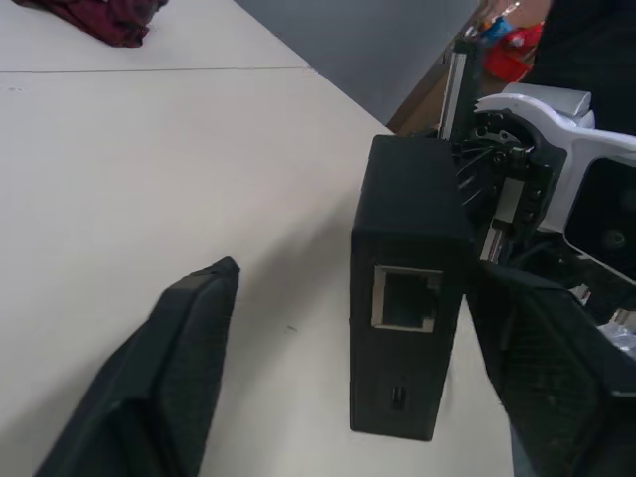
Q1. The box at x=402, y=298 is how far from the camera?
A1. 8.5 cm

